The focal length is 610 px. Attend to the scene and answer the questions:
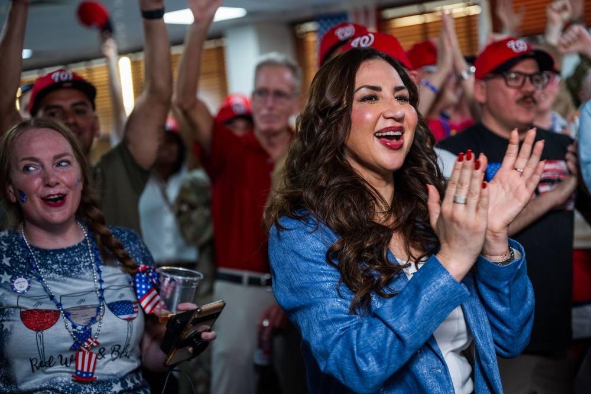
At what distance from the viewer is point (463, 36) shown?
6941 millimetres

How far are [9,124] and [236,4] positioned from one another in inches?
207

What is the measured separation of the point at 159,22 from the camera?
2561 millimetres

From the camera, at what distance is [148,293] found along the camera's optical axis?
6.21 feet

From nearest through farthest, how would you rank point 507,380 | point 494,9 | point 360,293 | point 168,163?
point 360,293, point 507,380, point 168,163, point 494,9

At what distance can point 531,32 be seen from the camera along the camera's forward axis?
20.9 ft

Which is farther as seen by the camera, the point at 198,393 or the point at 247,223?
the point at 198,393

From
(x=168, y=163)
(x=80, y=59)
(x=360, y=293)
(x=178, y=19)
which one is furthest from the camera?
(x=80, y=59)

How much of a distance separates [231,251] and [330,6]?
18.0 ft

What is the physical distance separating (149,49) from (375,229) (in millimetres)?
1592

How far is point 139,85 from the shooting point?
31.6 feet

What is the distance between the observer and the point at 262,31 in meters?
8.25

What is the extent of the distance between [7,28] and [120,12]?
205 inches

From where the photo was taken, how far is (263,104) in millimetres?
3129

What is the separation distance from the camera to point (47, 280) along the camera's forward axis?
5.86 feet

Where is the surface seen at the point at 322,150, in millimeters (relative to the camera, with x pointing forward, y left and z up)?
(1520, -68, 116)

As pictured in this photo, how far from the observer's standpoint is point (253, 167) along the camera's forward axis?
2979 mm

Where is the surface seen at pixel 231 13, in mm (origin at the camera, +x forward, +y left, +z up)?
(7719, 802, 2313)

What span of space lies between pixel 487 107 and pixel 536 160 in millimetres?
1218

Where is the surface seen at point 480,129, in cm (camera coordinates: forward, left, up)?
(249, -75, 27)

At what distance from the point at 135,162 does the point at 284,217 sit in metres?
1.37

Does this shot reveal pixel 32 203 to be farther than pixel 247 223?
No

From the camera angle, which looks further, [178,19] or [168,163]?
[178,19]
